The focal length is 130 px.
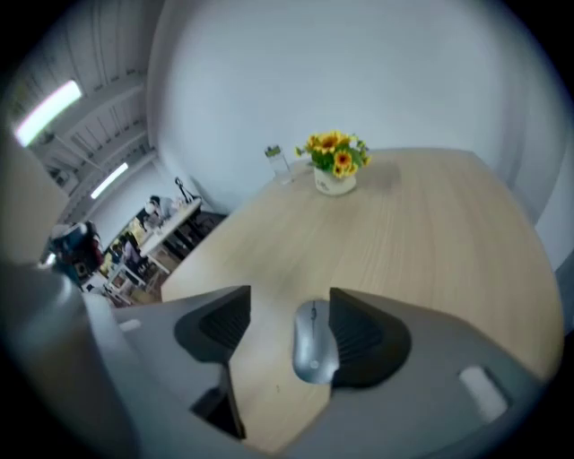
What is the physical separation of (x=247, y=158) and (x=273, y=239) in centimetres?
105.4

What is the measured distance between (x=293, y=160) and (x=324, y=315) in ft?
2.997

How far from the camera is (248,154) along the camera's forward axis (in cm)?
107.4

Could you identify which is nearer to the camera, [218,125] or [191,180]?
[218,125]

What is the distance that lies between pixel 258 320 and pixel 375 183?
441mm

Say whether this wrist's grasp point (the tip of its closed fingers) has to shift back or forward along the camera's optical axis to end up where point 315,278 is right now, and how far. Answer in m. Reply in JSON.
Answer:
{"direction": "forward", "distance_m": 0.115}

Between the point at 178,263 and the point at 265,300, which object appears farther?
the point at 178,263

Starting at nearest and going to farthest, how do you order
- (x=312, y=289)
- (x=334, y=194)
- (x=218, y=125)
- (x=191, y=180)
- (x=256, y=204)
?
(x=312, y=289), (x=334, y=194), (x=256, y=204), (x=218, y=125), (x=191, y=180)

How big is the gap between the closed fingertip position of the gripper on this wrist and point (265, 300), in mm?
151

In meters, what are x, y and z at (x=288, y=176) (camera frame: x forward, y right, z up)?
(0.589, -0.001, 0.217)

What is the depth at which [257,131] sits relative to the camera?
849mm

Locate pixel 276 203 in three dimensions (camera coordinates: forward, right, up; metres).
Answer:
(0.491, -0.044, 0.074)

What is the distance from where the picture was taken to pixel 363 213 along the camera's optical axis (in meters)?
0.282

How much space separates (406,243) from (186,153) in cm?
263.0

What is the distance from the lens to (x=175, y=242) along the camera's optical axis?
2.883m

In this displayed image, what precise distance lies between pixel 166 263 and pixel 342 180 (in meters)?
4.365

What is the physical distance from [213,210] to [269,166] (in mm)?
2229

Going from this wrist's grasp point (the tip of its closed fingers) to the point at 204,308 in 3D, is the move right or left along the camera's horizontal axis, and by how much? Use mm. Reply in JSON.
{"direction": "left", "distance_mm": 32}

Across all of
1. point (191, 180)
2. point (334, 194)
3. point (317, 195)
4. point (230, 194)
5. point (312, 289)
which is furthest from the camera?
point (191, 180)

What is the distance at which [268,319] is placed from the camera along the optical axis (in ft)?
0.639

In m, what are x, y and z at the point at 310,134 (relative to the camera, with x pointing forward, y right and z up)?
(0.678, 0.126, 0.513)

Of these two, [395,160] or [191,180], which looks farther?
[191,180]

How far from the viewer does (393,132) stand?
435 mm

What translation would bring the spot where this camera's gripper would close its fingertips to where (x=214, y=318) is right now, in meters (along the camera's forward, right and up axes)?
(-0.054, -0.029, 0.007)

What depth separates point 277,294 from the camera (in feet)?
0.739

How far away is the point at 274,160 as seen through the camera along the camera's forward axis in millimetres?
537

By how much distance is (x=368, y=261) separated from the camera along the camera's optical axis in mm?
201
